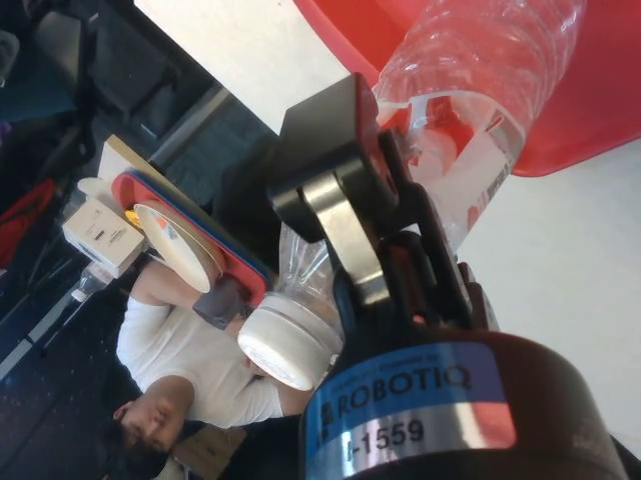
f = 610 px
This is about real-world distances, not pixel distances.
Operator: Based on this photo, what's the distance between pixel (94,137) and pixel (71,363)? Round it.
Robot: approx. 171 centimeters
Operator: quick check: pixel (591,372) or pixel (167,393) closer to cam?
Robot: pixel (591,372)
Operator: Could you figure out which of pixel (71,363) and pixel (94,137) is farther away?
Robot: pixel (71,363)
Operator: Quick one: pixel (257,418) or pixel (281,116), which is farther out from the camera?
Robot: pixel (257,418)
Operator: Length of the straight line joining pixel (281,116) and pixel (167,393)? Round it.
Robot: approx. 126 centimeters
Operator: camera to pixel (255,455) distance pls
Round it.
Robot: approx. 292 centimeters
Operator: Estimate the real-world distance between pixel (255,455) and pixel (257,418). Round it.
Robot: approx. 121 centimeters
